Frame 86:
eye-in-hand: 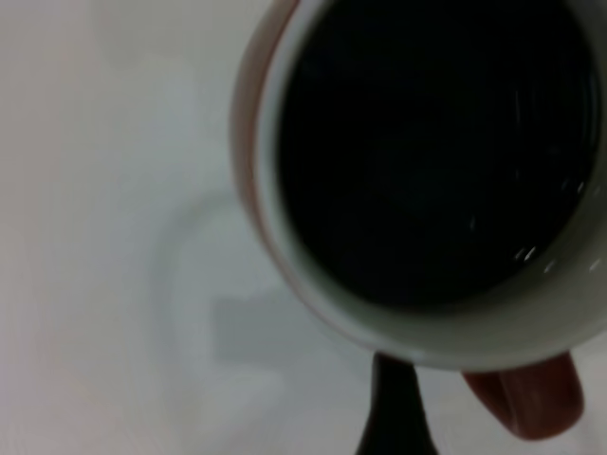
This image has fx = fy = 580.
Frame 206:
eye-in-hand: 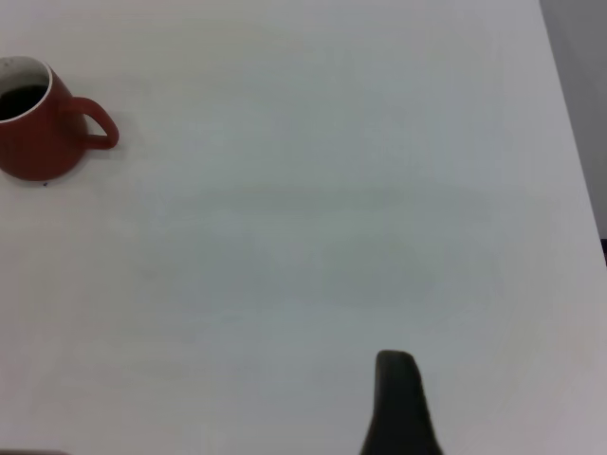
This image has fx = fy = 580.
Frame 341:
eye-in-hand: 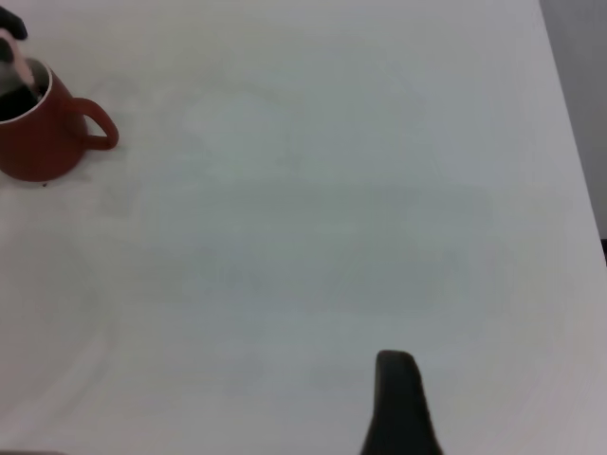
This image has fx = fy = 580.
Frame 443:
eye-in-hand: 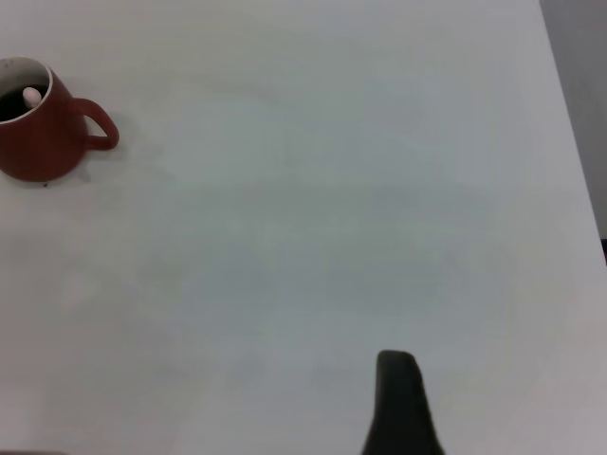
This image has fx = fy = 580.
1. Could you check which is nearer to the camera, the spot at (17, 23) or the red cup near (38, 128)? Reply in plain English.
Between the spot at (17, 23) and the red cup near (38, 128), the lens is nearest to the red cup near (38, 128).
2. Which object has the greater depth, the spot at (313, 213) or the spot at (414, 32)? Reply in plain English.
Comparing the spot at (313, 213) with the spot at (414, 32), the object at greater depth is the spot at (414, 32).
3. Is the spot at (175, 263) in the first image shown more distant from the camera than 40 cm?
no
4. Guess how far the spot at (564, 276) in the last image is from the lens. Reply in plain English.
The distance between the lens and the spot at (564, 276) in the last image is 52.0 cm.
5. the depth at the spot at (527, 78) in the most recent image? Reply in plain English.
In camera coordinates, the spot at (527, 78) in the most recent image has a depth of 64.0 cm.
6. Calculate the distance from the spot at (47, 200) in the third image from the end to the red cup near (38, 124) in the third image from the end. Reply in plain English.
A straight line from the spot at (47, 200) in the third image from the end to the red cup near (38, 124) in the third image from the end would be 8.0 cm long.
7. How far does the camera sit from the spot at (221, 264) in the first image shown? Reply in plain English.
The spot at (221, 264) in the first image shown is at a depth of 20.4 cm.
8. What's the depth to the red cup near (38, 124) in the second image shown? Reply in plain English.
The red cup near (38, 124) in the second image shown sits 50.5 cm from the camera.
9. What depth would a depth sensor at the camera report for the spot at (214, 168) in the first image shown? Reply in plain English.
Seen from the camera, the spot at (214, 168) in the first image shown lies at a depth of 19.8 cm.
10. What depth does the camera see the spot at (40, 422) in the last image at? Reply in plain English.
The estimated depth of the spot at (40, 422) in the last image from the camera is 45.1 cm.
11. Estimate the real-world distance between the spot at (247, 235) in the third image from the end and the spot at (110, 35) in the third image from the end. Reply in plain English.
The Euclidean distance from the spot at (247, 235) in the third image from the end to the spot at (110, 35) in the third image from the end measures 30.8 cm.
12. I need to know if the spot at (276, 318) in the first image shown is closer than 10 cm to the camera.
no
